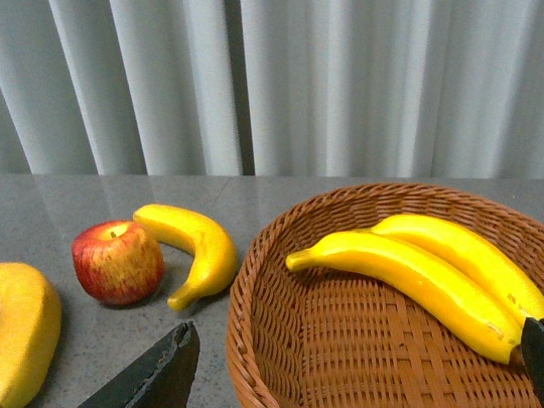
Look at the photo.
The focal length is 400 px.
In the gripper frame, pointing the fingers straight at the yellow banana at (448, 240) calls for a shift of 11.1 cm right and 11.1 cm down.
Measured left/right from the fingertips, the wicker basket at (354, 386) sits 1.7 cm right.
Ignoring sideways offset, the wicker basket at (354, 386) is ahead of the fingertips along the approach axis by 10.9 cm.
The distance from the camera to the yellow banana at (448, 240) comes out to 36.1 cm.
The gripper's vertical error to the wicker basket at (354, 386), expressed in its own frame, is 15.1 cm down.
